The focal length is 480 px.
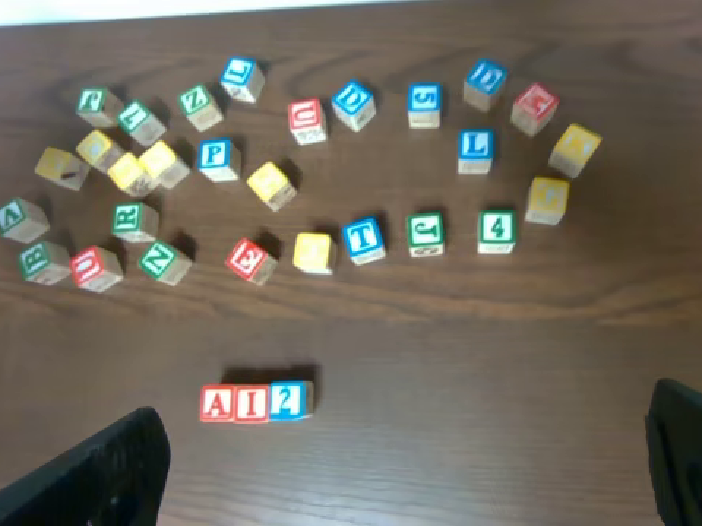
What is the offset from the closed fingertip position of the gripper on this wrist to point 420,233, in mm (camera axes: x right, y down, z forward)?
(54, -61, 317)

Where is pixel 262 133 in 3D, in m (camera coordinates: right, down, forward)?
(-0.091, -0.135, 0.505)

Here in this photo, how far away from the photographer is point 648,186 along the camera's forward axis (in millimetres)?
412

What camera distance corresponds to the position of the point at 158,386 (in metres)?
0.456

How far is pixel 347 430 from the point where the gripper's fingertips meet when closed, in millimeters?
336

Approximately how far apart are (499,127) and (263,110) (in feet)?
0.806

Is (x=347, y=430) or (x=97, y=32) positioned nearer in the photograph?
(x=347, y=430)

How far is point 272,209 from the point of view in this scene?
1.546 feet

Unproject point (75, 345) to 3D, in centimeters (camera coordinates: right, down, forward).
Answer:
(-26.6, 8.1, 48.4)

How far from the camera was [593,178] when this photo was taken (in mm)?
424

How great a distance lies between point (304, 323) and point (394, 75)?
27.1cm

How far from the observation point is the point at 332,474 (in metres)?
0.405

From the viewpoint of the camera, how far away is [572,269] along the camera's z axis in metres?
0.407

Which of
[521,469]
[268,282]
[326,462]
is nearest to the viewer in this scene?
[521,469]

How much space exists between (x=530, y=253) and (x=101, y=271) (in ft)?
1.309

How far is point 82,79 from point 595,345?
61.6 centimetres

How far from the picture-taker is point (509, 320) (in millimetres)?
407

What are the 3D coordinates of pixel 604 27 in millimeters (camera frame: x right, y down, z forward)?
(260, -242, 460)

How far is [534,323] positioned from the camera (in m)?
0.402

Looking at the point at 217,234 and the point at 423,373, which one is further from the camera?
the point at 217,234

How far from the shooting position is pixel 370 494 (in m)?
0.395

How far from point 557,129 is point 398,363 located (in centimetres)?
27.1

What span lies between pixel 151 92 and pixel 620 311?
533 mm

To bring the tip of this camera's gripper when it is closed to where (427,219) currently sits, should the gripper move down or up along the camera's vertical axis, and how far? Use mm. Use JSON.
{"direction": "up", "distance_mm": 72}

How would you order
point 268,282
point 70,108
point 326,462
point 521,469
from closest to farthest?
1. point 521,469
2. point 326,462
3. point 268,282
4. point 70,108

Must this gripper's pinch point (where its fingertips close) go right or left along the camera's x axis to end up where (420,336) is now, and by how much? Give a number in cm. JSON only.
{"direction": "right", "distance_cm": 5.5}

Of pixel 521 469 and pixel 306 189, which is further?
pixel 306 189
